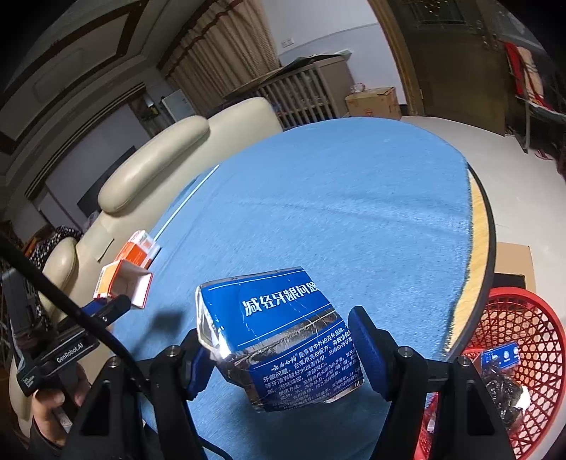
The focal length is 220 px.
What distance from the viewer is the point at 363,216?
0.27 m

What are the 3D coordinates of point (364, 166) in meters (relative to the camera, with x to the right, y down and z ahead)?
(0.138, -0.147, 0.348)

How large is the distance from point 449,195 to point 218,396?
372mm

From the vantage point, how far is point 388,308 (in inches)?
7.02

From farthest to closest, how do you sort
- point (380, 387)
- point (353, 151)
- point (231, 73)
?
point (231, 73), point (353, 151), point (380, 387)

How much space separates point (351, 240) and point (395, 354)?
7.58 inches

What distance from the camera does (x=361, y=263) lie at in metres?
0.23

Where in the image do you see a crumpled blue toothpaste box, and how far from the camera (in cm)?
[279,333], 8.3 cm

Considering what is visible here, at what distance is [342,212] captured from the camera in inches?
11.43

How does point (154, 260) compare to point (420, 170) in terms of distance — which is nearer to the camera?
point (420, 170)

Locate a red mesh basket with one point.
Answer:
(506, 368)

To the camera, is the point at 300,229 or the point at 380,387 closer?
the point at 380,387

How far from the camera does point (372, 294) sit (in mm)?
196

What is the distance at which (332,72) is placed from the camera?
1534 mm

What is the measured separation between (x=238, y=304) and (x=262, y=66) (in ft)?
10.78

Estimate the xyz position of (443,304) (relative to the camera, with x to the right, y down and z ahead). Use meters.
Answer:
(0.141, 0.050, 0.153)

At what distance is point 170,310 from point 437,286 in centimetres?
36.9

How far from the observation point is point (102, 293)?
0.581ft

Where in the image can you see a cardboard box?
[512, 258]

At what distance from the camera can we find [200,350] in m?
0.08
